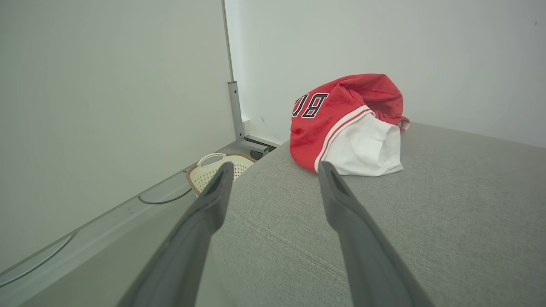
Input: Point to the garment, then give the depth in centimeters.
Output: 341,119, 34.9 centimeters
Input: From this vantage point, how far off is pixel 249,128 in centimeters? Tell me briefly.
Output: Measured from the camera, pixel 249,128 is 113.6 centimeters away.
